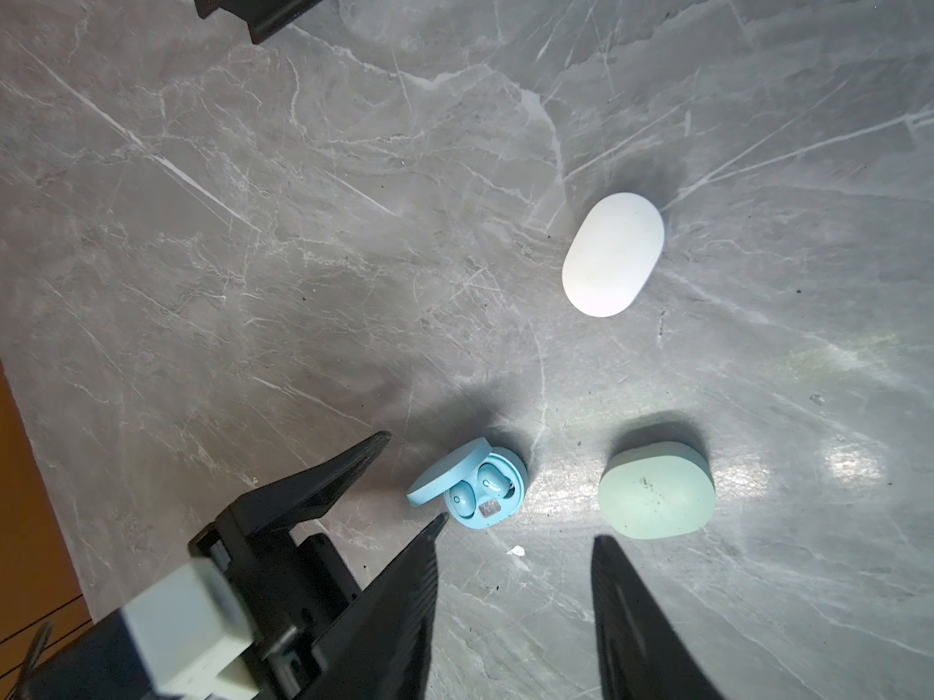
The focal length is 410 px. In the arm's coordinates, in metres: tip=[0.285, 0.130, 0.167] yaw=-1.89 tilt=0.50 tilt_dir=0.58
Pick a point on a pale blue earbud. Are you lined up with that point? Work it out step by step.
Pale blue earbud: at (492, 480)
Where the gripper would land: (615, 375)
Error right in the image ≈ -0.066 m
Error up in the image ≈ -0.061 m
Image right, in the arm's axes = (cos(yaw), sin(yaw)) = (cos(-1.89), sin(-1.89)) = (-0.314, -0.949)
Image up, in the arm's axes = (-sin(yaw), cos(yaw)) = (0.949, -0.314)
Move = error right · image right + error up · image up = -0.066 · (-0.314, -0.949) + (-0.061) · (0.949, -0.314) = (-0.037, 0.082) m
New position = tip + move = (0.285, 0.130) + (-0.037, 0.082) = (0.248, 0.212) m
Length of the move = √((-0.037)² + 0.082²) = 0.090 m
Lined up (within 0.02 m)? 0.090 ≥ 0.02, so no
